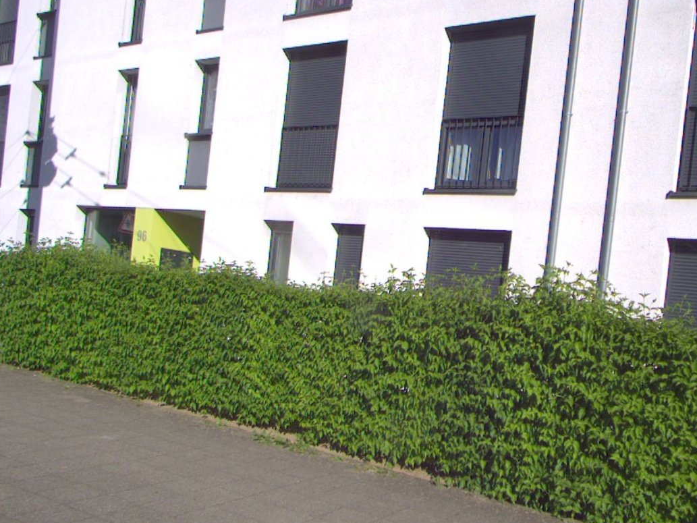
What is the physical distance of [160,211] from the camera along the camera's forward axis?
1383cm

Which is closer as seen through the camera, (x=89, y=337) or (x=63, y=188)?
(x=89, y=337)

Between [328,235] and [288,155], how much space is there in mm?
1757

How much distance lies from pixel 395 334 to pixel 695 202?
4.26 meters

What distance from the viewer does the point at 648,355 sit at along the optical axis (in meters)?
4.27

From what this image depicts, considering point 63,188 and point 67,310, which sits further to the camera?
point 63,188

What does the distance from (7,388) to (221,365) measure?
267 centimetres

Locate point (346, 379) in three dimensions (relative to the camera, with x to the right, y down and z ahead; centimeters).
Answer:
(-1, 101, 592)

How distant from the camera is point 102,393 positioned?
8.47 meters

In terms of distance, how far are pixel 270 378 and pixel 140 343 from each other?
1.99 m

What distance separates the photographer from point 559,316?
15.9 feet

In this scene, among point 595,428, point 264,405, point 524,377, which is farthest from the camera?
point 264,405

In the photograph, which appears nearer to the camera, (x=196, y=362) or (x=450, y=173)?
(x=196, y=362)

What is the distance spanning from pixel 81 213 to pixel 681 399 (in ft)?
45.6

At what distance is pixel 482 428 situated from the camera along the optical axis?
495 cm

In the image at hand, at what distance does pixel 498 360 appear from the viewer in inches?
194

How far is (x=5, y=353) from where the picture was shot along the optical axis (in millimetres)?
9733

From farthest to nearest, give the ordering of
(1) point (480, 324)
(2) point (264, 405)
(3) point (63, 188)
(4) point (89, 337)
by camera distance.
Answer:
(3) point (63, 188)
(4) point (89, 337)
(2) point (264, 405)
(1) point (480, 324)

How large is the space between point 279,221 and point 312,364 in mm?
5647

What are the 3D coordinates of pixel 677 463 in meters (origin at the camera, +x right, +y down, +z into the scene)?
(2.15, 1.27, 4.03)

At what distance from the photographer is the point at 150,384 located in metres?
7.88

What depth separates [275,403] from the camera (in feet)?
21.4

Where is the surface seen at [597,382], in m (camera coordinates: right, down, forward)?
(1.76, 0.82, 4.49)
